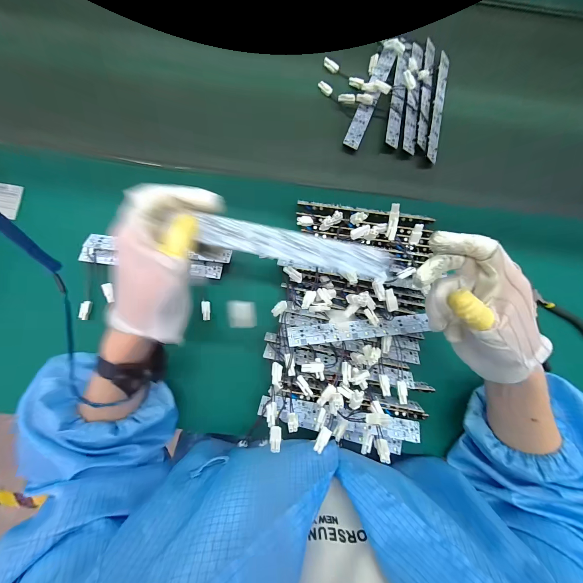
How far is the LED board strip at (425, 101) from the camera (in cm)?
39.2
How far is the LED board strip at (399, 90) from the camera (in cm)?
38.9
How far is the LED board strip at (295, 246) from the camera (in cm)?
21.3
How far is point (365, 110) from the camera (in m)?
0.389
